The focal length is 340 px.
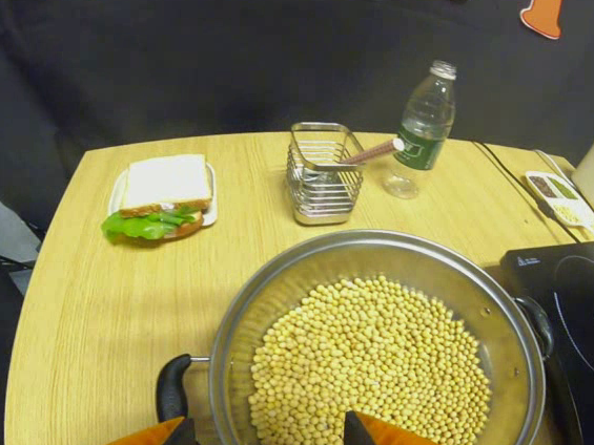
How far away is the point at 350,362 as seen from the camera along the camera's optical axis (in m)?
0.273

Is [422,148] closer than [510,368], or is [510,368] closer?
[510,368]

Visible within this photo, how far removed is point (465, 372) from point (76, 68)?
75.1 centimetres

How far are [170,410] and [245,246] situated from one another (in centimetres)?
24.5

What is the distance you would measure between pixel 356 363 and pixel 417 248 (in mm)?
134

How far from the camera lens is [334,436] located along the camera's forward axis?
218mm

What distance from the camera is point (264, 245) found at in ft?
1.299

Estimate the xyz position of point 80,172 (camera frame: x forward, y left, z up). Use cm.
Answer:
(49.4, 37.0, 11.3)

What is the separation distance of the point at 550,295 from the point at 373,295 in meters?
0.224

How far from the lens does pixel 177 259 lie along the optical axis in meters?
0.365

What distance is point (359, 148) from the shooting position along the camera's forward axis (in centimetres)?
39.3

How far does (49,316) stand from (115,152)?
15.06 inches

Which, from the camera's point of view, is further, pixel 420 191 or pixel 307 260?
pixel 420 191

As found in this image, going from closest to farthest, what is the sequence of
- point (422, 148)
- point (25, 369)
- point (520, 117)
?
point (25, 369) < point (422, 148) < point (520, 117)

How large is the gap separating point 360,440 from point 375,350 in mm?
178

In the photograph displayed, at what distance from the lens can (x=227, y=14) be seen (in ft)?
1.412

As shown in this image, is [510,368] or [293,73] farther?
[293,73]

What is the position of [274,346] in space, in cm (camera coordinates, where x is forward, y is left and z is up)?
(27.5, 1.8, -12.3)

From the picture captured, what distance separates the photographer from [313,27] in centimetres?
47.5

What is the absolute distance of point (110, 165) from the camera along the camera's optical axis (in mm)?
515

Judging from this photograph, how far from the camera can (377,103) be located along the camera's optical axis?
0.632m

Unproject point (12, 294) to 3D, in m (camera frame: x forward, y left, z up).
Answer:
(0.588, 0.695, -0.173)

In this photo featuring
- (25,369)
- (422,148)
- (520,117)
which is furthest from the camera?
(520,117)
